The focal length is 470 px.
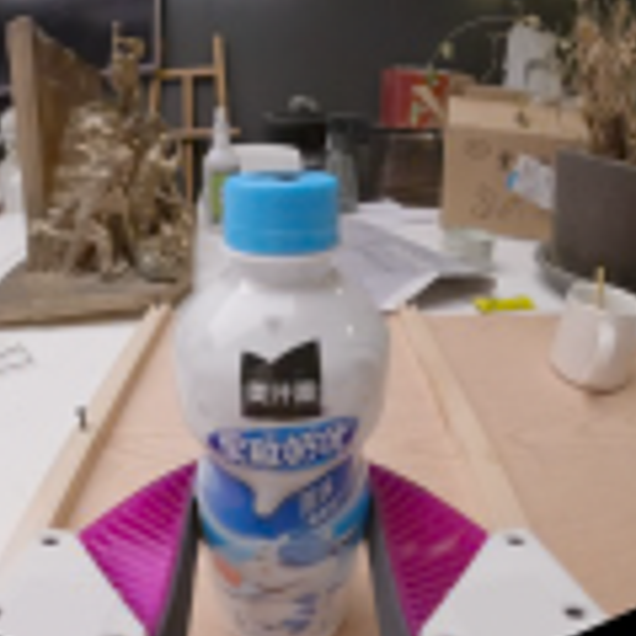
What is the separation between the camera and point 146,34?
197.0cm

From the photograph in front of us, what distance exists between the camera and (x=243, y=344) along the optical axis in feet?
0.324

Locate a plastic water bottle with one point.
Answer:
(280, 403)

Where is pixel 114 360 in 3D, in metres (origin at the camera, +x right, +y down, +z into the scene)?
(-0.197, 0.044, 0.424)

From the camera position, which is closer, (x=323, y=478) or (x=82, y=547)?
(x=82, y=547)

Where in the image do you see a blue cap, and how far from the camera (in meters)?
(280, 216), 0.101 meters

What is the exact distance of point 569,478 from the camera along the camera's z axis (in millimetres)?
288

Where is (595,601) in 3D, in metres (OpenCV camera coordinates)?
(0.161, 0.163, 0.188)

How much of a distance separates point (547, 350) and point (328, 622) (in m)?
0.396

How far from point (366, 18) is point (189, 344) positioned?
8.591 feet

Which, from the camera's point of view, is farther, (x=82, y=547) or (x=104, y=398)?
(x=104, y=398)

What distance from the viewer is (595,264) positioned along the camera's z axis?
55.6cm

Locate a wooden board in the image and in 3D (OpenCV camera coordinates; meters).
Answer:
[595,456], at (0.218, 0.110, 0.304)

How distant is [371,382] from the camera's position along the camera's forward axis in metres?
0.108

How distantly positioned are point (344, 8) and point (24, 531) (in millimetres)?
2621

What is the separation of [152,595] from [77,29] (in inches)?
106.30

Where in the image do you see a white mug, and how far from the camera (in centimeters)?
[595, 339], 36.5 centimeters

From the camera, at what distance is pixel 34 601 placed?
67 mm

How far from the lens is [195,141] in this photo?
91.44 inches

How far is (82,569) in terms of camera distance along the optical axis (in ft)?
0.271
